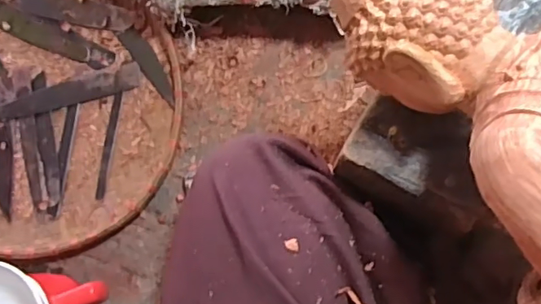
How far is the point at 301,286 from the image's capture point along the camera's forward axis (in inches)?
13.32

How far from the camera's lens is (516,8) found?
1.068 ft

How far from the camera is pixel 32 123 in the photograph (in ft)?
1.675

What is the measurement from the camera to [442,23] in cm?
26.2

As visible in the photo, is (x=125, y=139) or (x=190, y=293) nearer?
(x=190, y=293)

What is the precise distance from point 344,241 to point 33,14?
1.256ft

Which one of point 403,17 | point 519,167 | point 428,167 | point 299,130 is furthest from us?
point 299,130

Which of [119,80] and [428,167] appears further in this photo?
[119,80]

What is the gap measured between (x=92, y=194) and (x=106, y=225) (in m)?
0.038

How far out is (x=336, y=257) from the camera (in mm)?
348

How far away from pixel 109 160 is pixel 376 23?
0.319 metres

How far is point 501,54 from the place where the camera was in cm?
26.2

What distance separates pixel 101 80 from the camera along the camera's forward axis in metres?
0.511

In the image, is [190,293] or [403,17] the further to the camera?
[190,293]

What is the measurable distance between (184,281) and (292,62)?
0.754 feet

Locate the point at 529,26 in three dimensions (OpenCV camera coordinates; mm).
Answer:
(150, -73, 324)

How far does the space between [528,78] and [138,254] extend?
1.208 feet

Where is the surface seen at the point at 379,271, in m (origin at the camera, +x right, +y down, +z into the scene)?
(0.070, 0.078, 0.345)

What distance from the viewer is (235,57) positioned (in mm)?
501

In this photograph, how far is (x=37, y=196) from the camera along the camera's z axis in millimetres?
507

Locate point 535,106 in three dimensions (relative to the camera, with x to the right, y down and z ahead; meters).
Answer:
(0.112, -0.019, 0.234)

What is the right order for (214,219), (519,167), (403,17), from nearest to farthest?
(519,167) → (403,17) → (214,219)

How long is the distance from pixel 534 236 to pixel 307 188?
15.9 cm
